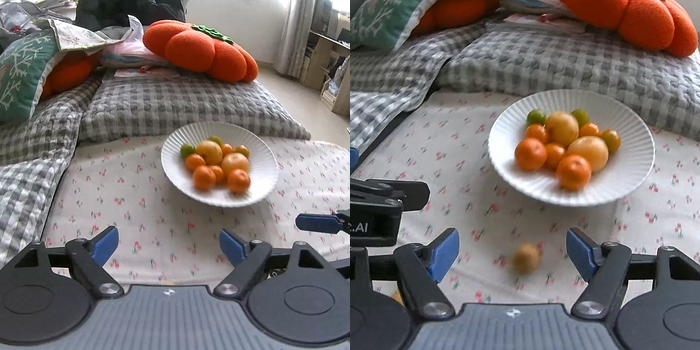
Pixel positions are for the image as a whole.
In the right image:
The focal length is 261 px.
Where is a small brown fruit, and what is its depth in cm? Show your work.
Pixel: (526, 257)
Edge pixels: (512, 255), (539, 264)
Size in the image = sqrt((539 - 512)**2 + (264 - 255)**2) = 28 px
Physical size ~ 2.8 cm
Depth = focal length * physical size / size in the image = 261 * 2.8 / 28 = 26.1 cm
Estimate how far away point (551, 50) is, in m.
0.435
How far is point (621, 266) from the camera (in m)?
0.077
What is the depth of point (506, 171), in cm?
29.5
